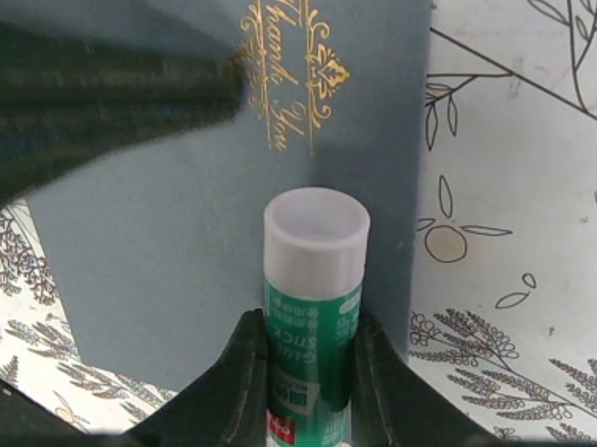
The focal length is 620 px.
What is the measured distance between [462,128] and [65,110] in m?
0.069

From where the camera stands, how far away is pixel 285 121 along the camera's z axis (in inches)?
4.99

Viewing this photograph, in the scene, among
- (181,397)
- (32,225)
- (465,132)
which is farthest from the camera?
(32,225)

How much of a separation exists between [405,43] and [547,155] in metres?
0.032

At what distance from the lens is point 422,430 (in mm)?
79

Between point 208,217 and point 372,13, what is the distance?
64 mm

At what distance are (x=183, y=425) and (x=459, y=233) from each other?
7.0cm

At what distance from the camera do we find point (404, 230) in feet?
0.428

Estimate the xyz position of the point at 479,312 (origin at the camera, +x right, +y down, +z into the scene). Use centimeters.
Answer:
(4.0, 2.0, 13.5)

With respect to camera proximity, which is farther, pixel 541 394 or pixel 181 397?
pixel 541 394

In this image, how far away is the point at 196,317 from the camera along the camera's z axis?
17.3cm

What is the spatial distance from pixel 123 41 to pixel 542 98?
0.085 metres

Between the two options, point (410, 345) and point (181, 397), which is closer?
point (181, 397)

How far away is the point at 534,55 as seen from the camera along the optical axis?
4.03 inches

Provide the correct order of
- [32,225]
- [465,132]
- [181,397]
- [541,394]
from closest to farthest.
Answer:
1. [181,397]
2. [465,132]
3. [541,394]
4. [32,225]

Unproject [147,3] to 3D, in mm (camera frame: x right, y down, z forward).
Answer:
(-30, -44, 126)

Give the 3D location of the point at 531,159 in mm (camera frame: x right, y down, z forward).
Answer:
(43, -12, 112)

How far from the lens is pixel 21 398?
0.248 m

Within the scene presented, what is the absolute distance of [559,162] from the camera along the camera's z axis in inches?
4.34

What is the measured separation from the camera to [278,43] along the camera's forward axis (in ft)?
0.389

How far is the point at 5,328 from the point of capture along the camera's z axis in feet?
0.724

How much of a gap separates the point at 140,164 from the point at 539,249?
0.092 meters

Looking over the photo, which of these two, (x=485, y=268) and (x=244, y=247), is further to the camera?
(x=244, y=247)
